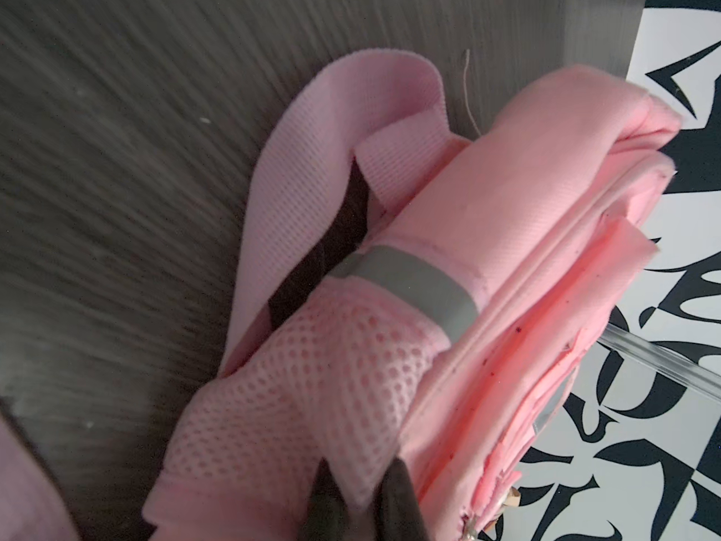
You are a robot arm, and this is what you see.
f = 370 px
1. Which is further into the scene, the point at <683, 329> or the point at <145, 261>?
point at <683, 329>
2. How far off is the point at <259, 96> from whoever took this picture? (in cm) Leave out the unit.
8.3
3. Need depth of the point at <630, 384> from the camera. (in cm) Leave out the unit.
78.1
4. Length of the straight line joining the point at <145, 261> and the point at <591, 514>? (in cm) Leave out the unit.
91.4
5. What's the depth of the point at <253, 96> in this frame? (in cm) Leave out the unit.
8.3
6. The point at <648, 296> — depth? (in cm) Leave out the unit.
66.3
